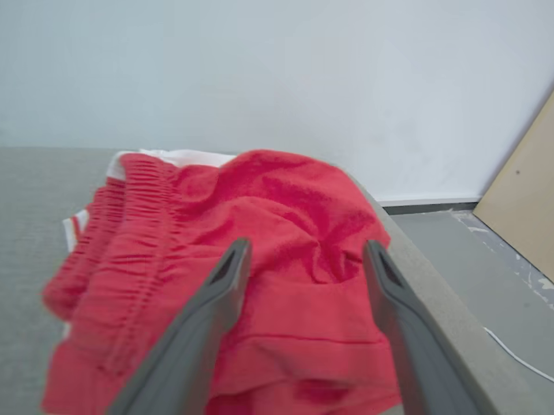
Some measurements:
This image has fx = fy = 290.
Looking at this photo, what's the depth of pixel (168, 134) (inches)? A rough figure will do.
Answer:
23 in
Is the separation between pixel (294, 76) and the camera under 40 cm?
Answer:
no
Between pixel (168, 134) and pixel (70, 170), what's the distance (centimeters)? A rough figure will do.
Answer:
31 cm
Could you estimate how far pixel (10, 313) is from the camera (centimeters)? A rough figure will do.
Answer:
16 cm
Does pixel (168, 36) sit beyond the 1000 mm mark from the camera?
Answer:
no
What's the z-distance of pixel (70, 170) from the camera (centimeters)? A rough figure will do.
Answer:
30 cm
